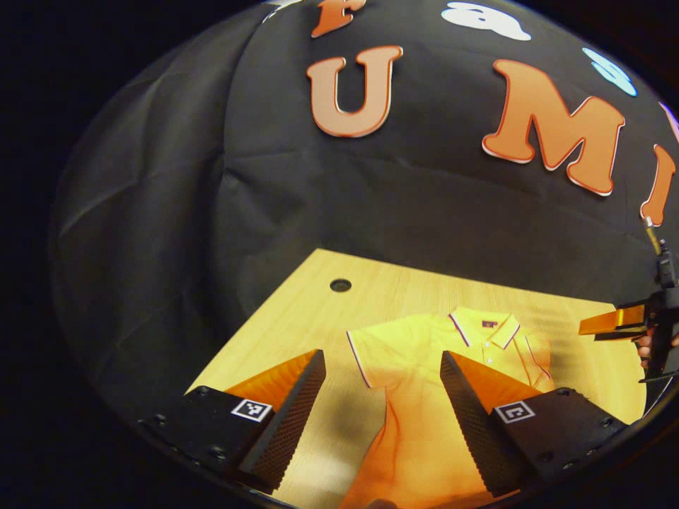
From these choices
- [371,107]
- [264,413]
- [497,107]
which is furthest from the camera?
[371,107]

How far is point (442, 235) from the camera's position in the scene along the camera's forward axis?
52.3 cm

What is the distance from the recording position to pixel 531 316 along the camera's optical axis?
1.353 feet

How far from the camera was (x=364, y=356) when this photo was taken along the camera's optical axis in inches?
15.26

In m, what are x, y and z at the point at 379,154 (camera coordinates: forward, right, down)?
(0.476, 0.084, -0.267)

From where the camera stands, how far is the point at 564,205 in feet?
1.076

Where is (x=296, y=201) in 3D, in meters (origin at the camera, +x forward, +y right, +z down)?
(0.645, -0.132, -0.177)

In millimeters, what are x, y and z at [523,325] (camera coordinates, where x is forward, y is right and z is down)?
(394, 443, 204)

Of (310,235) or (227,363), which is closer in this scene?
(227,363)

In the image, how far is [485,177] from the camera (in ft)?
1.265

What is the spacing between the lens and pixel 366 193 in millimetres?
545

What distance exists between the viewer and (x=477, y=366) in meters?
0.104

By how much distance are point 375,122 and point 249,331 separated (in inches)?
23.41

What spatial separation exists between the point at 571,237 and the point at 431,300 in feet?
1.452

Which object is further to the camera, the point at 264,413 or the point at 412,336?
the point at 412,336

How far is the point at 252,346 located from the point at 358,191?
47.5 cm

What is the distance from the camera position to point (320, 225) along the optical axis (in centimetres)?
65.7

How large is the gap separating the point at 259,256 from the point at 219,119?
59.7 cm

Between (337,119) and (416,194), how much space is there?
0.290 metres

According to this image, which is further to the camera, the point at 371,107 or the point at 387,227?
the point at 387,227

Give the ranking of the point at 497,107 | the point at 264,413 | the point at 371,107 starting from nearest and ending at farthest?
the point at 264,413
the point at 497,107
the point at 371,107

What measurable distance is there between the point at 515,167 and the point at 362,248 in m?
0.474

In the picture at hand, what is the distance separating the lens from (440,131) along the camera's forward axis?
37.7 cm
